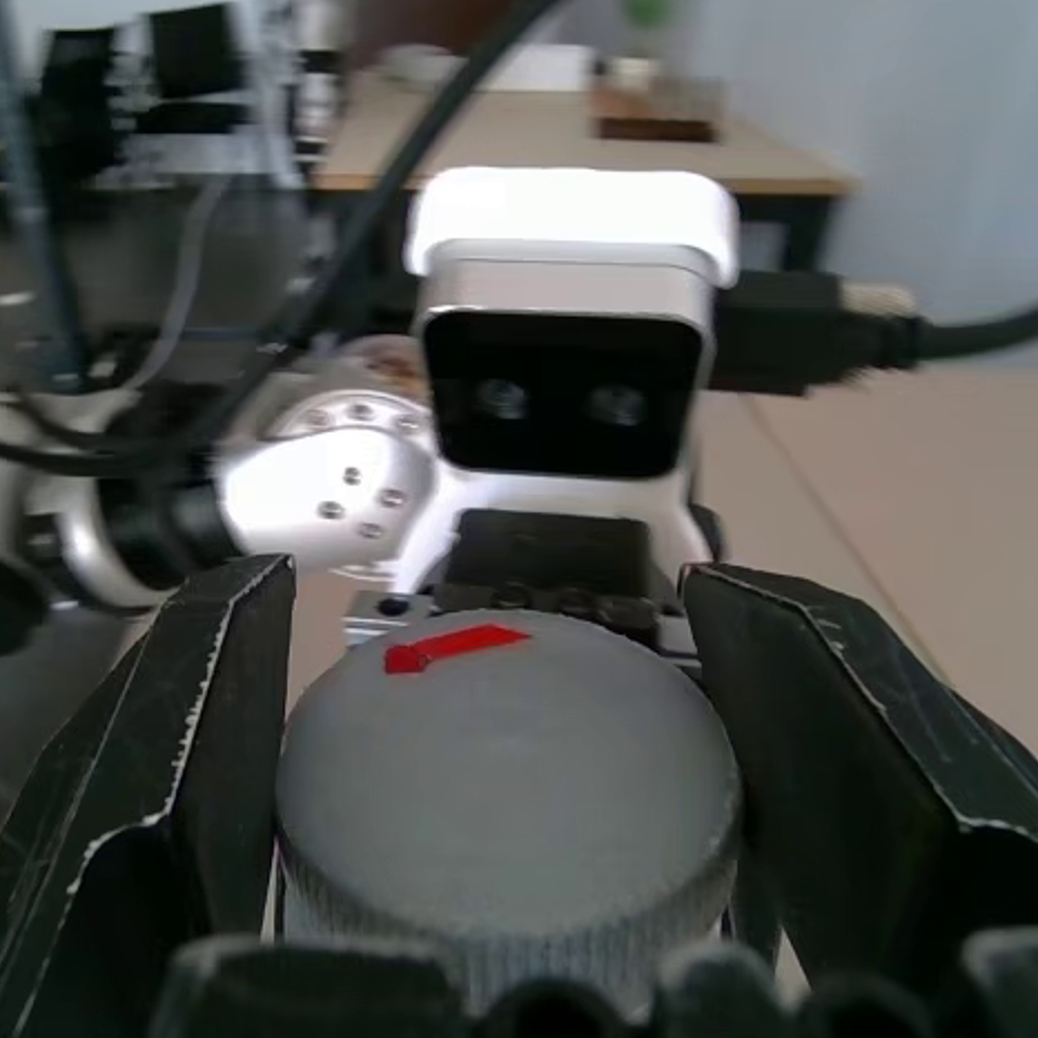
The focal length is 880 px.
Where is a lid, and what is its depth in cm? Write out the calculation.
Position in the image: (502, 805)
Endpoints: (277, 808), (740, 808)
Size in pixels = 740 − 277 = 463 px
Real size ≈ 4.3 cm
Depth = focal length × real size / size in pixels = 880 × 4.3 / 463 = 8.2 cm
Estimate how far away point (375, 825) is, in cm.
8.0
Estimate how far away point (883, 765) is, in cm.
6.4
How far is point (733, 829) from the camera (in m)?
0.080
